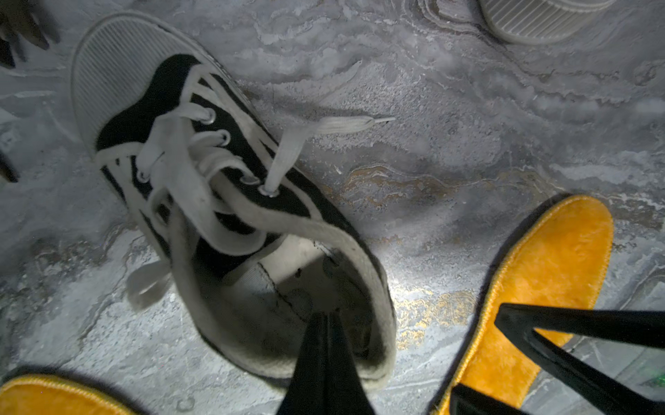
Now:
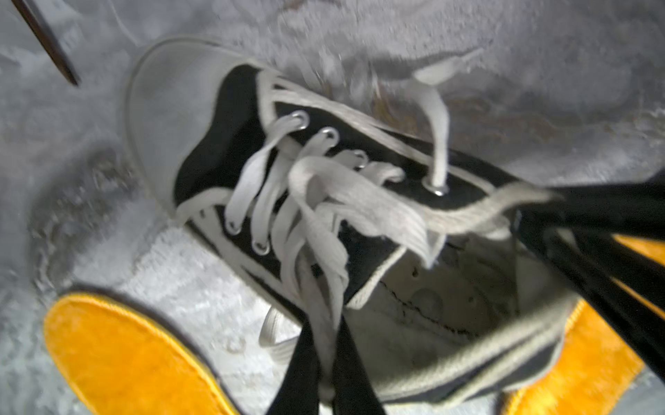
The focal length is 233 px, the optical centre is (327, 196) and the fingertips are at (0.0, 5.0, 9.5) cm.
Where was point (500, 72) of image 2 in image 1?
[397, 145]
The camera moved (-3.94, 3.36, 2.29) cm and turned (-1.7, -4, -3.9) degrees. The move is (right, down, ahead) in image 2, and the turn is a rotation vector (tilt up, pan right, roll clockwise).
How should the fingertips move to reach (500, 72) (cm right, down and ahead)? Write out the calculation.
Match in image 1: (397, 145)
Lens distortion: small
With the camera's turn undone = (397, 145) rotated by (1.7, 4, 3.9) degrees = (419, 142)
Shift in x = 419 - 500 = -81 px
Pixels from centre = 419 - 327 = 92 px
Depth = (focal length × move right - pixels from centre × move ahead) / shift = (233 × (-3.94) - 92 × 2.29) / (-81) = (-918.02 - 210.68) / (-81) = -1128.7 / (-81) = 13.9 cm
Right of the camera ≈ 10.4 cm
Down from the camera ≈ -7.0 cm
Offset = (right, down, depth) - fingertips = (10.4, -7.0, 13.9) - (0.0, 5.0, 9.5) = (10.4, -12.0, 4.4) cm
Between the fingers? no
